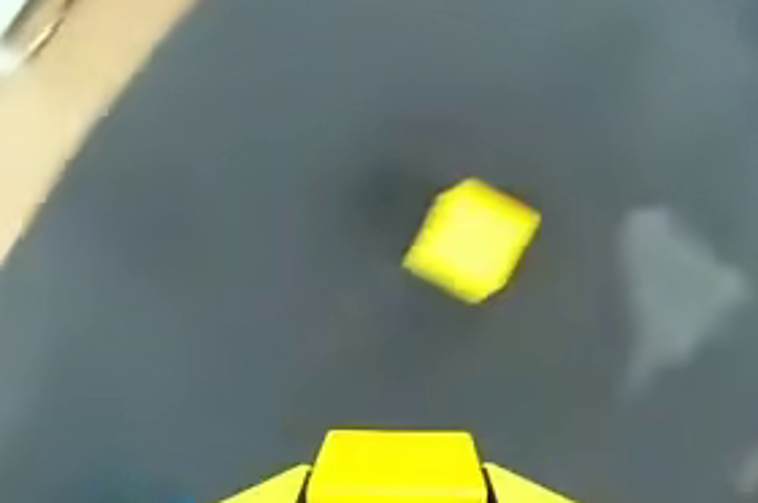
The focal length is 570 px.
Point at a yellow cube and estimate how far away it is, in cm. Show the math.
Position in the image: (472, 239)
Edges: (446, 287), (497, 192)
Size in pixels = sqrt((497 - 446)^2 + (287 - 192)^2) = 108 px
Physical size: about 3.8 cm
Distance from the camera = focal length * physical size / size in pixels = 570 * 3.8 / 108 = 20.1 cm
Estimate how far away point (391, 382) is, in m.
0.229
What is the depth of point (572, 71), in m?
0.221
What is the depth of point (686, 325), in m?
0.208
